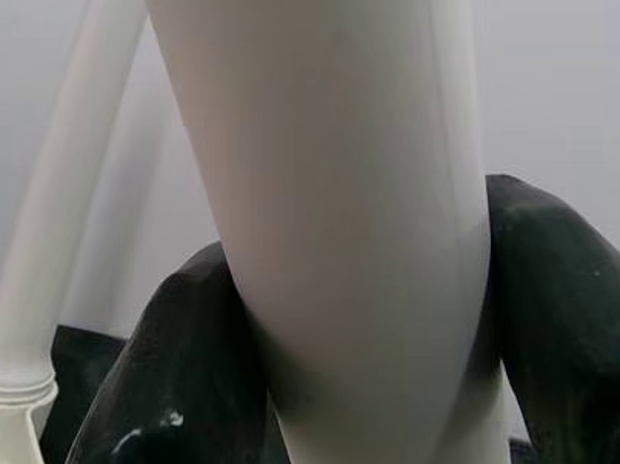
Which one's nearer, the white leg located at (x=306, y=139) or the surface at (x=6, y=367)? The white leg located at (x=306, y=139).
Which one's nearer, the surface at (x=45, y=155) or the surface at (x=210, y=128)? The surface at (x=210, y=128).
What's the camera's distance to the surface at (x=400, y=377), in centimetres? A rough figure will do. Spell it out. Eight centimetres.
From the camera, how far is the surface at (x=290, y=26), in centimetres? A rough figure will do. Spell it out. Six centimetres.
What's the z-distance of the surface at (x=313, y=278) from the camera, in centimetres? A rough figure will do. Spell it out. Seven centimetres.
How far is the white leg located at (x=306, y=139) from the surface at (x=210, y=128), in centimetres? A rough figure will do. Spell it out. One centimetre.
